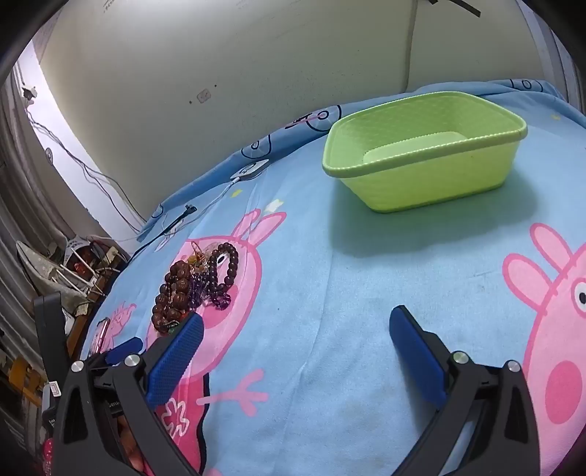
Compare the depth of point x=228, y=267 and point x=371, y=398; which is closer to the camera?

Point x=371, y=398.

Tell me the distance from the viewpoint to point x=171, y=77. No need to be exact. Write numbers in words.

Thirteen inches.

what is the distance from camera to point x=199, y=94 minus the distance to point x=249, y=238
No need to be exact. Write numbers in words.

Five inches.

